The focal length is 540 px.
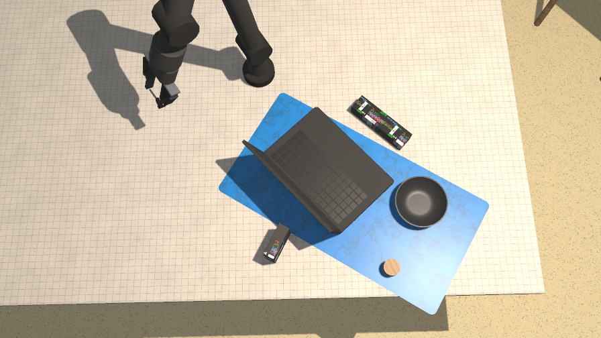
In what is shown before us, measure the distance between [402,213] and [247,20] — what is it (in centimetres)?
62.9

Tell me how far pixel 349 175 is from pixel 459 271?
1.246 feet

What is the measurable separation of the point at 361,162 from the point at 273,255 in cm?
35.5

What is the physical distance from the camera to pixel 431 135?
4.932ft

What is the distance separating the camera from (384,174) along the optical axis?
146.0cm

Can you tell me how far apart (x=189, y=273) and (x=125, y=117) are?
48.6 centimetres

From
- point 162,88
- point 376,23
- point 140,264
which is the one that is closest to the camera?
point 162,88

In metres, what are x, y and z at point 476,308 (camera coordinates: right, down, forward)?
(0.688, 0.543, 2.107)

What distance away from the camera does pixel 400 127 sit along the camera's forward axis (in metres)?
1.471

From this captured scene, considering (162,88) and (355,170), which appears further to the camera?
(355,170)

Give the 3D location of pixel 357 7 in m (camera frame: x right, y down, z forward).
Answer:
(0.173, -0.489, 1.630)

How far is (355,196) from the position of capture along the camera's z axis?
1.441m

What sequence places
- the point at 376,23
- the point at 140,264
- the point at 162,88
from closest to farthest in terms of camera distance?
the point at 162,88 < the point at 140,264 < the point at 376,23

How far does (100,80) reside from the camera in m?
1.569

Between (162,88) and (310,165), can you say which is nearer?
(162,88)

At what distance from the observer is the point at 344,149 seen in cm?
148.2

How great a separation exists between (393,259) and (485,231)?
10.38 inches

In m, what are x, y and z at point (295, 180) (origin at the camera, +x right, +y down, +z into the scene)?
(-0.014, 0.030, 1.457)

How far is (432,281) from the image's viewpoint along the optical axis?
54.53 inches

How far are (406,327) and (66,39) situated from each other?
157.1 centimetres

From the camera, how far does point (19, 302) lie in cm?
138.5

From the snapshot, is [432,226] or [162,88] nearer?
[162,88]

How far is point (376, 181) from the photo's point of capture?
1.454 m
